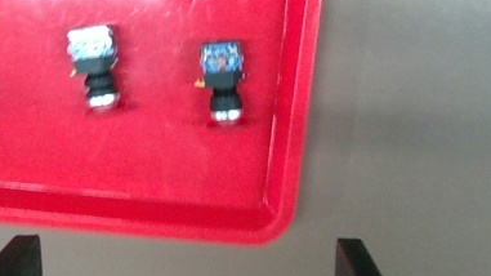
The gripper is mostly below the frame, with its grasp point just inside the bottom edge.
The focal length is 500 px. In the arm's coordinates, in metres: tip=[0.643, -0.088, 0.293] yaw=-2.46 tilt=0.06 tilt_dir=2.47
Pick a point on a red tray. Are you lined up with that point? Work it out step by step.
Red tray: pixel (17, 150)
Where the gripper would land: (205, 101)
Gap right in the picture ≈ -0.177 m
Gap up in the picture ≈ -0.042 m
Picture right, in the arm's axes = (cos(yaw), sin(yaw)) = (cos(-2.46), sin(-2.46)) = (-0.777, -0.630)
Picture up, in the arm's axes = (-sin(yaw), cos(yaw)) = (0.630, -0.777)
Move = gap right × picture right + gap up × picture up = -0.177 × (-0.777, -0.630) + (-0.042) × (0.630, -0.777) = (0.111, 0.144) m
Goal = tip + move = (0.643, -0.088) + (0.111, 0.144) = (0.754, 0.056) m
Distance to move = √(0.111² + 0.144²) = 0.182 m
Lined up (within 0.02 m)? 0.182 ≥ 0.02, so no
